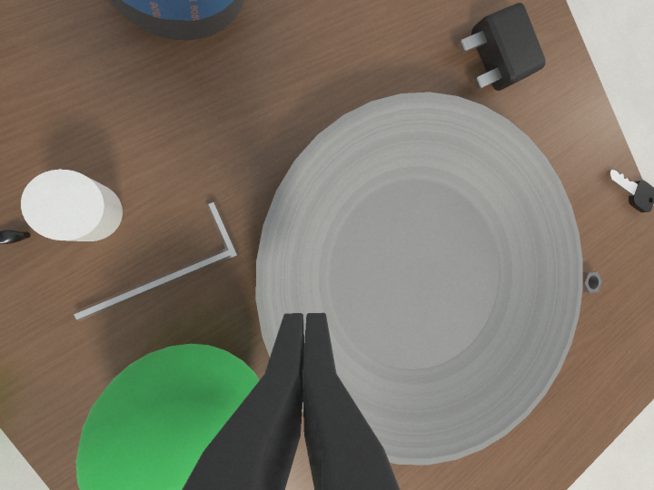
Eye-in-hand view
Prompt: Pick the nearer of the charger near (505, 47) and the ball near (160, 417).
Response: Of the charger near (505, 47) and the ball near (160, 417), the lower depth value goes to the ball.

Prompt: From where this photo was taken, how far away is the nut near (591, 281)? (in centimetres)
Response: The distance from the camera to the nut near (591, 281) is 23.5 cm.

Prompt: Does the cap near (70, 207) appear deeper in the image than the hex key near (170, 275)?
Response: No

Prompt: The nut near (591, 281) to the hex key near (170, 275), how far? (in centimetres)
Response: The 3D distance between the nut near (591, 281) and the hex key near (170, 275) comes to 25.7 cm.

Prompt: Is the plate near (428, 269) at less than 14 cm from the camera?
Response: No

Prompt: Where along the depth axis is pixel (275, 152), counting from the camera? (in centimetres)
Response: From the lens, pixel (275, 152) is about 18.0 cm away.

